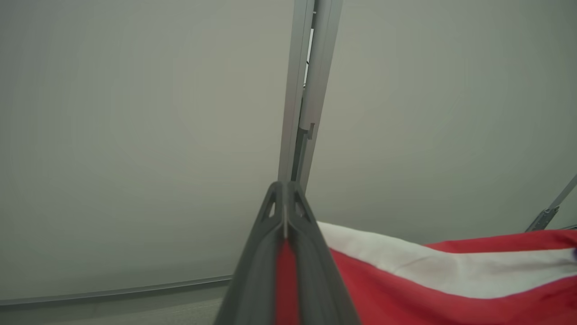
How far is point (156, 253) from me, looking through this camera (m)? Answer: 0.478 m.
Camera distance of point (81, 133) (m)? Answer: 0.339 m.
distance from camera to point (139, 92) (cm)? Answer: 34.0 cm.
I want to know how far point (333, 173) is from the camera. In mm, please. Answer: 512 mm.
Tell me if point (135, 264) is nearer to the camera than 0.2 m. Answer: No.
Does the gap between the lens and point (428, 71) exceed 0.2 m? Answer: Yes.
